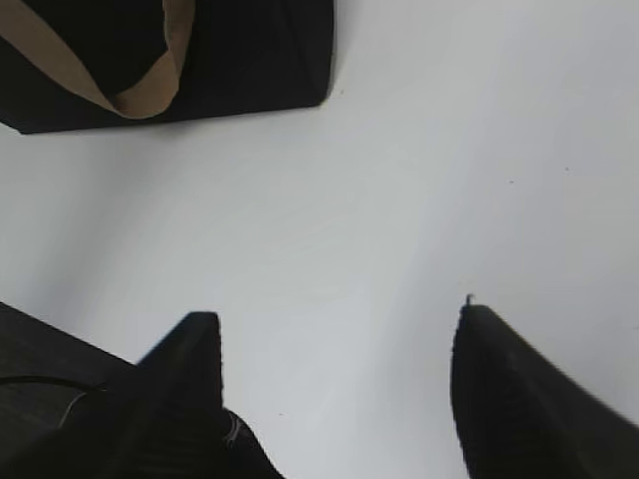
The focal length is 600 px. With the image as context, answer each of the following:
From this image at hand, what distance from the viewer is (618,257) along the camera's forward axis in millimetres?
376

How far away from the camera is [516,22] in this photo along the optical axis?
0.421 m

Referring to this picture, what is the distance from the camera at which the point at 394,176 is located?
41.4 centimetres

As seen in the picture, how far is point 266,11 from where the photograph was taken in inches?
13.64

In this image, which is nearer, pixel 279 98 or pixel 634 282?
pixel 634 282

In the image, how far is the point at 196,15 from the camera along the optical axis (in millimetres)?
347

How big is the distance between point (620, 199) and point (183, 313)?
0.301 metres

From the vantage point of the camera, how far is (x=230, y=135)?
0.443 meters

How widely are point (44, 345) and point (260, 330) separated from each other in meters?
1.133

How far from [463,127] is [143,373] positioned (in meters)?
0.357

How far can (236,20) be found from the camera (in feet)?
1.153

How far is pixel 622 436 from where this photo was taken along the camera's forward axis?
0.246 feet

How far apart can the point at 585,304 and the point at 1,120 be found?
444mm

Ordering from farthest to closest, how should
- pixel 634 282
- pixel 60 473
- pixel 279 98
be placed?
pixel 279 98
pixel 634 282
pixel 60 473

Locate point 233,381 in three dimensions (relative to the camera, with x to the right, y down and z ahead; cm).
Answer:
(-5.7, 9.5, 40.5)

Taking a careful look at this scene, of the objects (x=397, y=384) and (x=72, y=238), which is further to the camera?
(x=72, y=238)

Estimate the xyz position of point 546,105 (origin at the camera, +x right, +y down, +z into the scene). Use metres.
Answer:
(0.155, -0.092, 0.405)

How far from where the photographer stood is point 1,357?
1389 mm

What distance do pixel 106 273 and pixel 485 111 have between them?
29.2 cm

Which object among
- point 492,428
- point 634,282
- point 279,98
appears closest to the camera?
point 492,428

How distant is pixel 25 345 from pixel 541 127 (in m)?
1.308

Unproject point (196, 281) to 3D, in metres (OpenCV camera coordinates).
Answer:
(-0.086, 0.030, 0.425)
